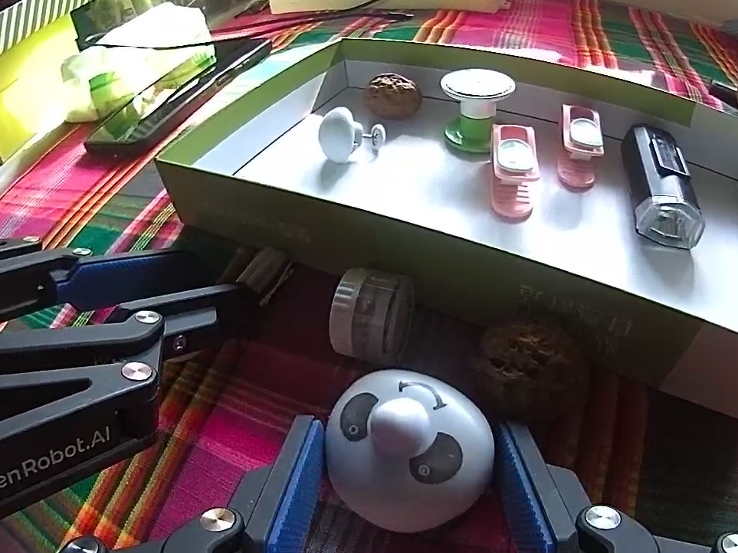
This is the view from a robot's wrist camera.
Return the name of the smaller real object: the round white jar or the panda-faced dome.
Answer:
the round white jar
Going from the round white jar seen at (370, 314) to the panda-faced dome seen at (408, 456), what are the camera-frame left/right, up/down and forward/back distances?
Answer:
right 1.0 centimeters; down 3.3 centimeters; back 2.1 centimeters
